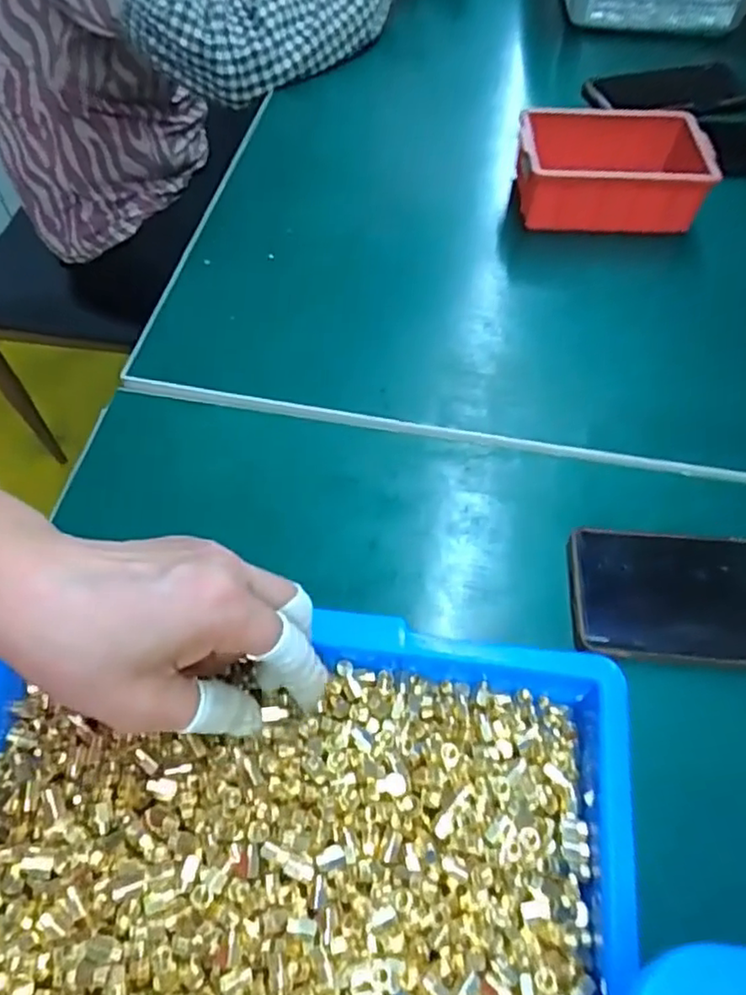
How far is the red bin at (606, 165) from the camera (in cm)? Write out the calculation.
Opposite edges: (516, 172), (722, 175)
True span ≈ 17.3 cm
Span in the image = √((722 − 516)² + (175 − 172)²) = 206 px
Focal length ≈ 660 px
Depth = focal length × true span / span in the image = 660 × 17.3 / 206 = 55.4 cm
